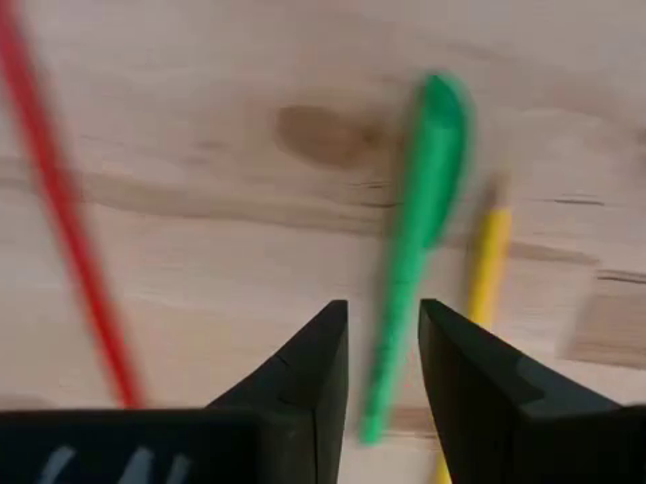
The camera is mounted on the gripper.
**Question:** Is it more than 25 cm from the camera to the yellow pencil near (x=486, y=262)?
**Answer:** No.

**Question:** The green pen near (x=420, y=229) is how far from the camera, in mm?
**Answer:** 134 mm.

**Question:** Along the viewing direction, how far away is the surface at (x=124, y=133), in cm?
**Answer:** 13.2 cm.

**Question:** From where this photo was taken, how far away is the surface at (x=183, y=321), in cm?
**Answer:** 15.7 cm.

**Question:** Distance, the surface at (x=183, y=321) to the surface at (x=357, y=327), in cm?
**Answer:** 6.2 cm.

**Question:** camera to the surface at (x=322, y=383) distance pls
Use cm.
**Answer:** 6.5 cm.

